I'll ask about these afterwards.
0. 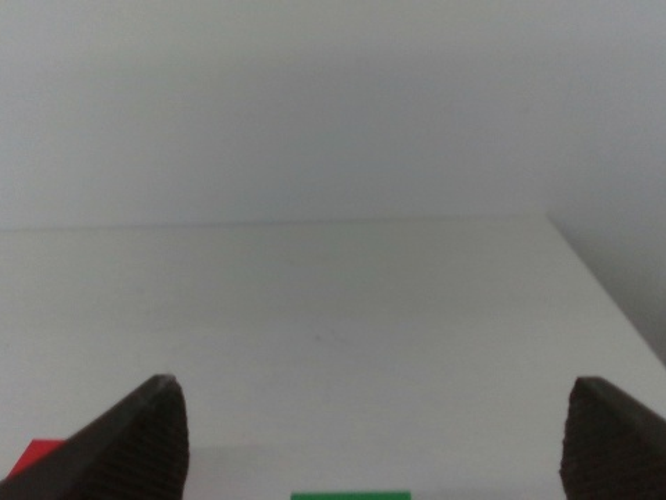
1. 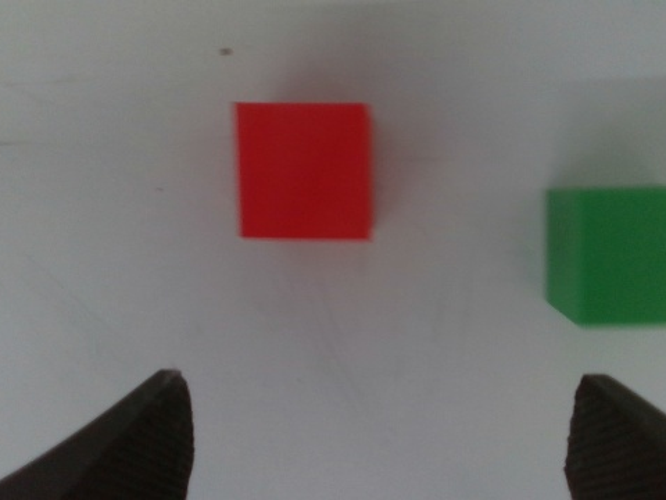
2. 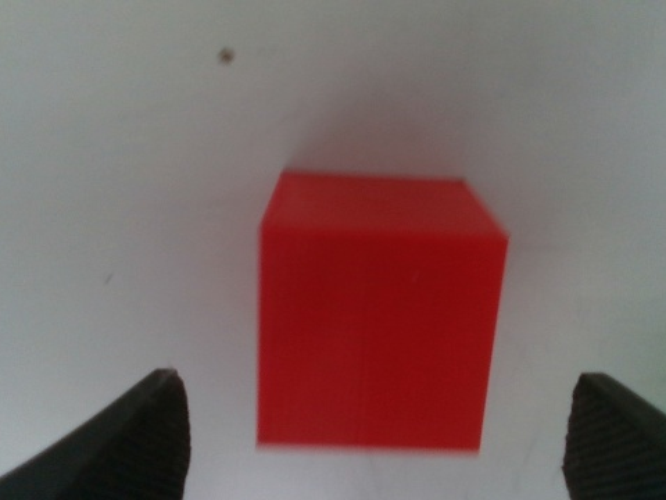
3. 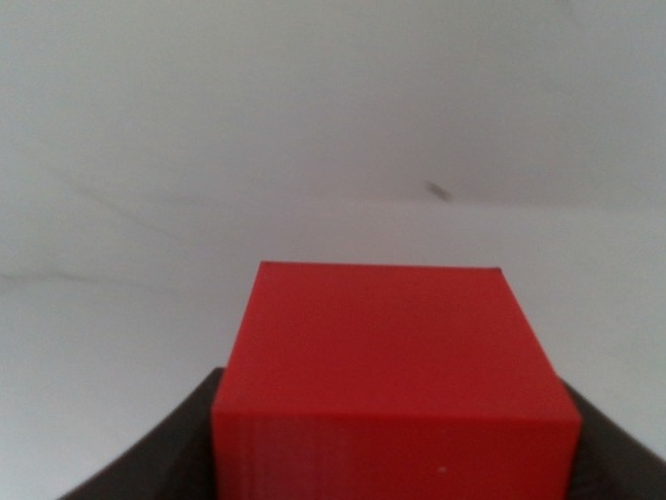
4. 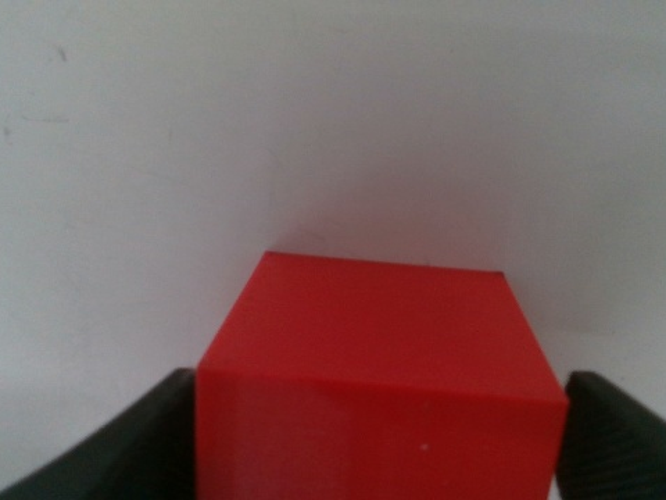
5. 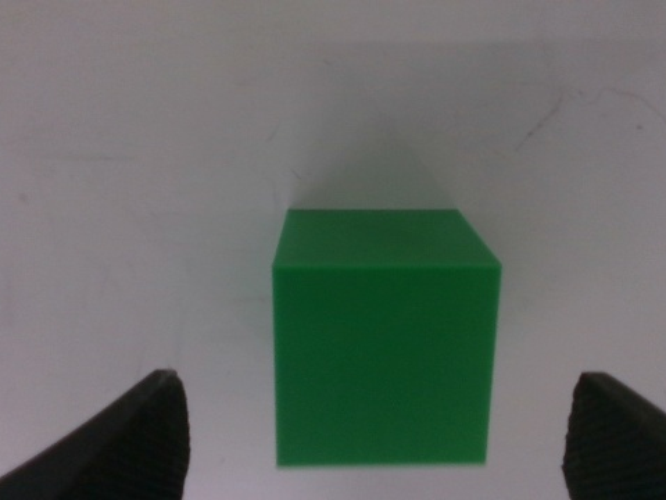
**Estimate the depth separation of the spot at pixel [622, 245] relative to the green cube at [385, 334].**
The spot at pixel [622, 245] sits 4.8 cm further back.

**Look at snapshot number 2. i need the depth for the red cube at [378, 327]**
Around 13.4 cm.

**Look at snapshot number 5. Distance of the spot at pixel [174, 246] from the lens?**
The depth is 18.2 cm.

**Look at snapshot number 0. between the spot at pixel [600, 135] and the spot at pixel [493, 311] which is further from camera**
The spot at pixel [600, 135] is further.

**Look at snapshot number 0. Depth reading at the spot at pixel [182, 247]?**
Approximately 58.1 cm.

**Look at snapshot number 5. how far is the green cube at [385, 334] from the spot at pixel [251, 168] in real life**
6.6 cm

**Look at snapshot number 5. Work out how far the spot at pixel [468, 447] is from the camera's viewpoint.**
15.0 cm, roughly.

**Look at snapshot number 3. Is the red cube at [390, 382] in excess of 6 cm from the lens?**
Yes

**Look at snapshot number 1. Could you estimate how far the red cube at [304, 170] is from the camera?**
About 22.6 cm from the camera.

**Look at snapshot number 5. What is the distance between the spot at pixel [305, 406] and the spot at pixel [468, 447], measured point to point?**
About 4.1 cm apart.

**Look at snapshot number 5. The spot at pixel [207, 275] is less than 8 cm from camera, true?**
No

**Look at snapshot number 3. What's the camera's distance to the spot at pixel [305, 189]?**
It's 18.5 cm away.

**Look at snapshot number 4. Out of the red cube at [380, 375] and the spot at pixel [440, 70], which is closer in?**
The red cube at [380, 375] is nearer.

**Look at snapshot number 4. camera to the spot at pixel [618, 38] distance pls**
11.6 cm.

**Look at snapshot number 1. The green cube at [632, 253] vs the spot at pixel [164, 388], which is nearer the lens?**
It's the spot at pixel [164, 388].

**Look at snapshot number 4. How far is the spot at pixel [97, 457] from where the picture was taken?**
8.4 cm.

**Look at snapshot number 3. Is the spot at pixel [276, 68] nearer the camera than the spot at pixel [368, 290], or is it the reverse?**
The nearer one is the spot at pixel [368, 290].

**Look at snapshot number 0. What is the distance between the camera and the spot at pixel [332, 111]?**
61.2 cm, roughly.

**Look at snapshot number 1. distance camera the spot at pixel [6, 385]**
30.0 cm.

